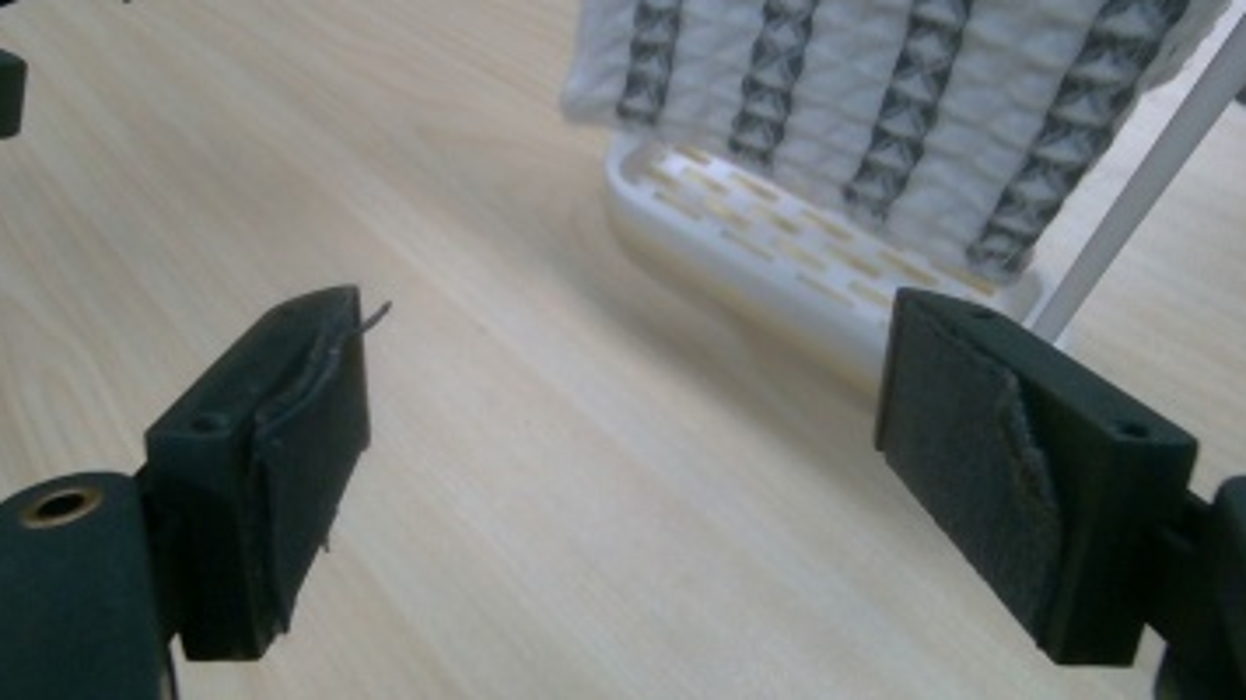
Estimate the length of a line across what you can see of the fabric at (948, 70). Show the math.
Actual span ≈ 14.4 cm
Endpoints: (572, 70), (1174, 70)
Span in pixels = 1174 - 572 = 602 px
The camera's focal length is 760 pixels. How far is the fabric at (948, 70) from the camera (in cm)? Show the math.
Depth = focal length * actual span / span in pixels = 760 * 14.4 / 602 = 18.2 cm
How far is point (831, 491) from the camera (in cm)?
22.6
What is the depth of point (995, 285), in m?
0.202
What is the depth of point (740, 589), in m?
0.211
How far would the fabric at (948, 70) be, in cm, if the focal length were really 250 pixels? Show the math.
Depth = focal length * actual span / span in pixels = 250 * 14.4 / 602 = 6.0 cm
